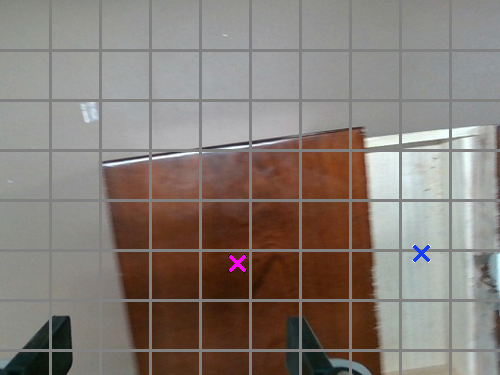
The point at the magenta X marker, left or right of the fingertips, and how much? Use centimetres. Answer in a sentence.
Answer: With respect to the gripper tips, the lateral displacement of the point at the magenta X marker is 4.5 cm to the right.
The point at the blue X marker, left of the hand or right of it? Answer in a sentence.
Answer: With respect to the fingers, the point at the blue X marker is located on the right.
